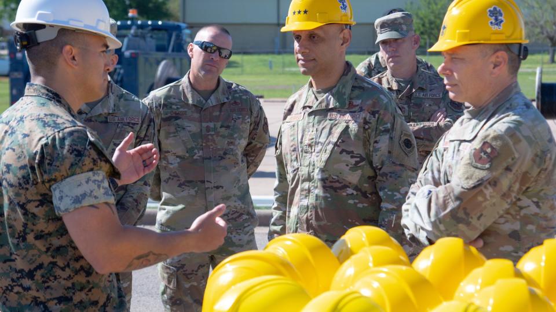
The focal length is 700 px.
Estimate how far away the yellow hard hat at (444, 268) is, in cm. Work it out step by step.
Endpoints: (476, 249), (437, 291)
Physical size ~ 18.4 cm
Size in pixels = sqrt((476 - 437)**2 + (291 - 249)**2) = 57 px
Distance = focal length * physical size / size in pixels = 700 * 18.4 / 57 = 226.0 cm
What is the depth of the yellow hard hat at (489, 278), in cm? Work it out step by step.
Endpoints: (453, 297), (536, 283)
Physical size ~ 25.1 cm
Size in pixels = sqrt((536 - 453)**2 + (297 - 283)**2) = 84 px
Distance = focal length * physical size / size in pixels = 700 * 25.1 / 84 = 209.2 cm
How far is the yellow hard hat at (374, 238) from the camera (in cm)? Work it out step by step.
Endpoints: (331, 249), (401, 246)
Physical size ~ 25.2 cm
Size in pixels = sqrt((401 - 331)**2 + (249 - 246)**2) = 70 px
Distance = focal length * physical size / size in pixels = 700 * 25.2 / 70 = 252.0 cm
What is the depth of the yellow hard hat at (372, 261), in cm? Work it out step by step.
Endpoints: (330, 289), (409, 261)
Physical size ~ 27.1 cm
Size in pixels = sqrt((409 - 330)**2 + (289 - 261)**2) = 84 px
Distance = focal length * physical size / size in pixels = 700 * 27.1 / 84 = 225.8 cm
